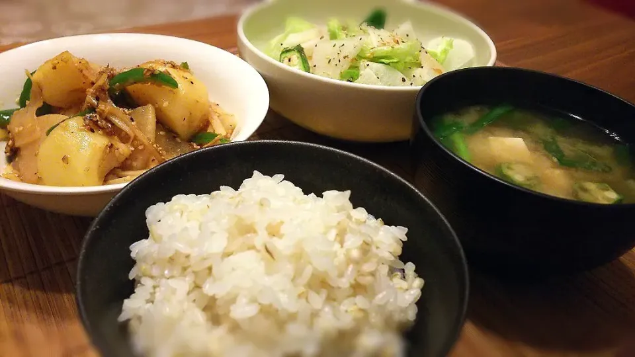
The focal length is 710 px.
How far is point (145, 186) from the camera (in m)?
0.287
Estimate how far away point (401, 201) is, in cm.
29.5
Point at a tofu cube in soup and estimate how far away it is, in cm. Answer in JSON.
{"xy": [510, 149], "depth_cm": 35.3}
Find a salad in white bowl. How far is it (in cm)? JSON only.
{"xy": [367, 52], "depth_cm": 42.9}
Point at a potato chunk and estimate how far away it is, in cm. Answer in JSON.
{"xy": [78, 155], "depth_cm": 32.9}
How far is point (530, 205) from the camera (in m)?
0.285
